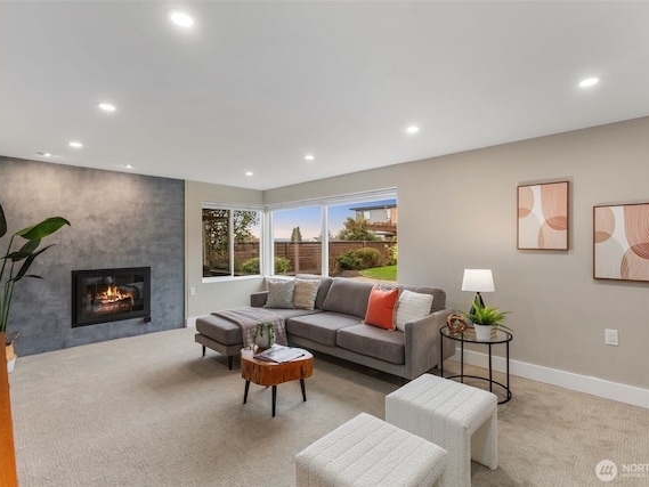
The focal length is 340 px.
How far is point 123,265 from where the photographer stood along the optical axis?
4.89 m

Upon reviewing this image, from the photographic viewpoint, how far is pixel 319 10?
152 centimetres

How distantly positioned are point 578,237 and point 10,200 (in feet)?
20.0

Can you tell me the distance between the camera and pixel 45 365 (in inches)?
152

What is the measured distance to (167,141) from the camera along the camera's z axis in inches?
137

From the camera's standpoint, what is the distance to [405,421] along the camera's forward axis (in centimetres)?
201

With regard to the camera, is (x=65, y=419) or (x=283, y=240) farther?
(x=283, y=240)

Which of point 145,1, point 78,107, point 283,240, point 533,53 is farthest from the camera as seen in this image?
point 283,240

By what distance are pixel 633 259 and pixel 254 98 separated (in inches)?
128

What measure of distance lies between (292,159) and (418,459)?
3.44 metres

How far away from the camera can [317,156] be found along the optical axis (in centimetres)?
405

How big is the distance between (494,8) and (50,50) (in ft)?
7.34

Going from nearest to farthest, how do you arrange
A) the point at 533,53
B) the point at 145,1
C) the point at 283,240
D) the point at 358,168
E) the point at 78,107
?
the point at 145,1 < the point at 533,53 < the point at 78,107 < the point at 358,168 < the point at 283,240

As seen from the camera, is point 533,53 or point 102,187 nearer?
point 533,53

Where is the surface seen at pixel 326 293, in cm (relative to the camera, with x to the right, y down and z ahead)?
(4, 68, 464)

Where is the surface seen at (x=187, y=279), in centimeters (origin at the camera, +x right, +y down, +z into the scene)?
(-216, 58, 549)

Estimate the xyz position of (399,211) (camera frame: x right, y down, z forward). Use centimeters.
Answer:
(98, -41, 437)

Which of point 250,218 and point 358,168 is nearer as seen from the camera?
point 358,168

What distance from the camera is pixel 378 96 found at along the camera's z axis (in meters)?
2.38

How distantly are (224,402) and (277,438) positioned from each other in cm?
76

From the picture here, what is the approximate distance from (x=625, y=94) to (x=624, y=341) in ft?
6.47

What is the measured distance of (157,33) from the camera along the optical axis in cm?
170

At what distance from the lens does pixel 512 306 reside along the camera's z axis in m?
3.40
